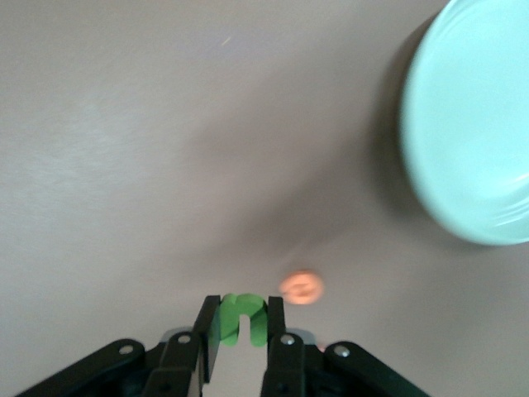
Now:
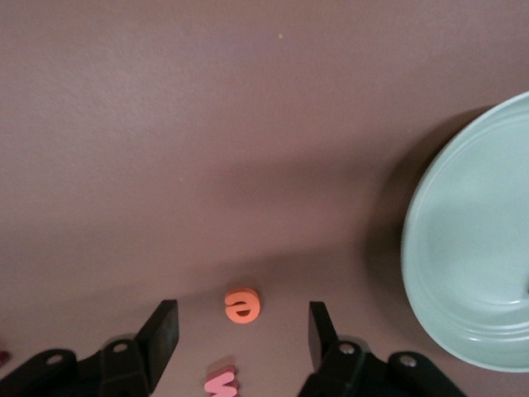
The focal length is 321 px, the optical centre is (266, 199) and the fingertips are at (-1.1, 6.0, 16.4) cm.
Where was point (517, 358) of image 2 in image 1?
out of view
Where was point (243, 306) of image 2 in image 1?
[300, 288]
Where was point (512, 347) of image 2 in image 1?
out of view
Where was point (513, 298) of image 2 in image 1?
[521, 173]
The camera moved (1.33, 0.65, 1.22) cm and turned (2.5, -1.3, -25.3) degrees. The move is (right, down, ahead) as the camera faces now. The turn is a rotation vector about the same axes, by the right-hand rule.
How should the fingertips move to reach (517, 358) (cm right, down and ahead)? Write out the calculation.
Match in image 1: out of view, so can't triangulate
Depth by eye ≈ 23.6 cm
Right of the camera ≈ 18.6 cm
Down from the camera ≈ 11.8 cm
From the fingertips = (right, down, depth) - fingertips = (18.6, 11.8, 23.6) - (-1.1, 6.0, 16.4) = (19.7, 5.8, 7.2) cm
If I closed now, would that point be between the fingertips? no
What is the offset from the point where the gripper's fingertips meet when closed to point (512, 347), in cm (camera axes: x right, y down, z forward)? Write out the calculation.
Match in image 1: out of view, so can't triangulate
Depth by eye ≈ 23.9 cm
Right of the camera ≈ 18.6 cm
Down from the camera ≈ 11.1 cm
From the fingertips = (right, down, depth) - fingertips = (18.6, 11.1, 23.9) - (-1.1, 6.0, 16.4) = (19.7, 5.1, 7.5) cm
If I closed now, would that point be between the fingertips? no
